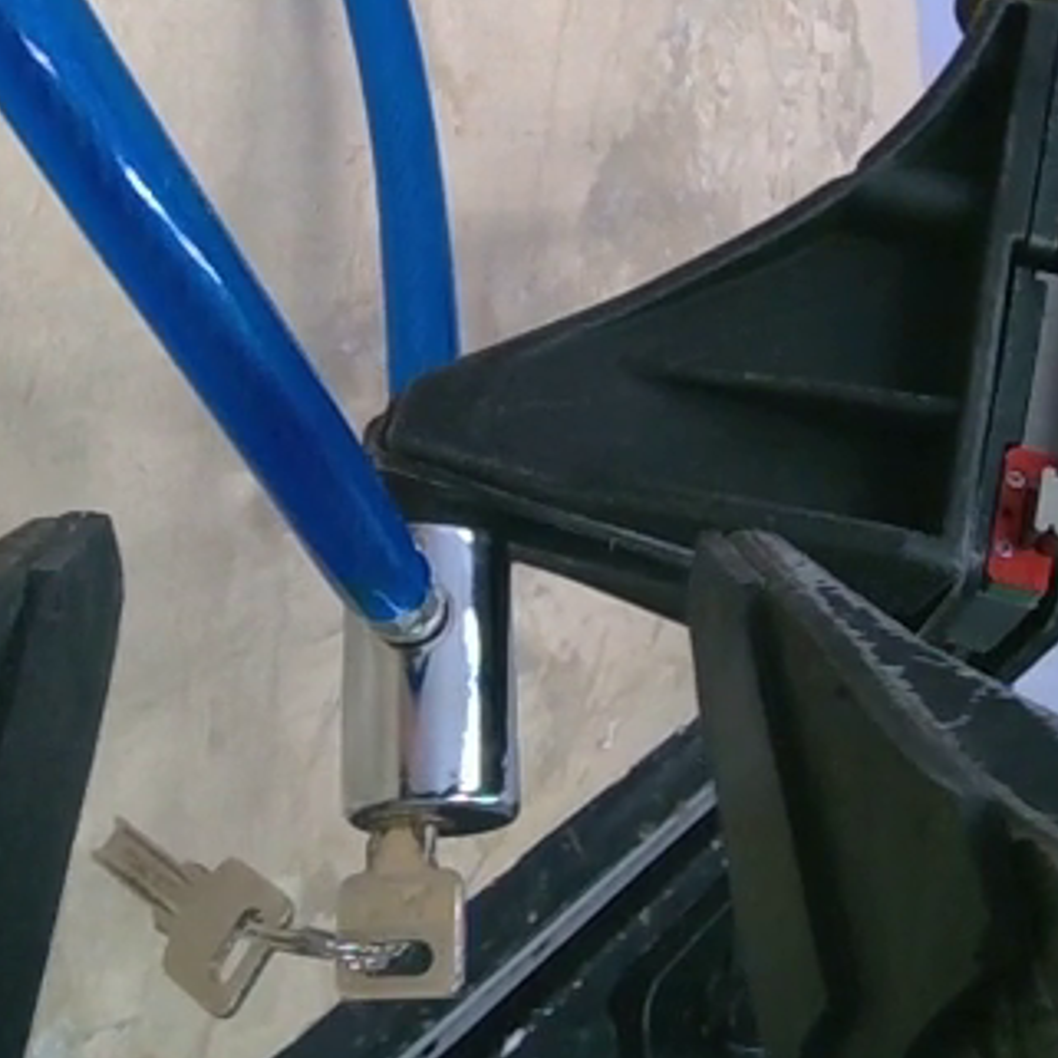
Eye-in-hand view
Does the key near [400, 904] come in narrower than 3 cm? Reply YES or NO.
YES
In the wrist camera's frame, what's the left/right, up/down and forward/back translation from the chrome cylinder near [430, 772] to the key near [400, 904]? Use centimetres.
left: 0.4 cm / down: 1.7 cm / back: 0.2 cm
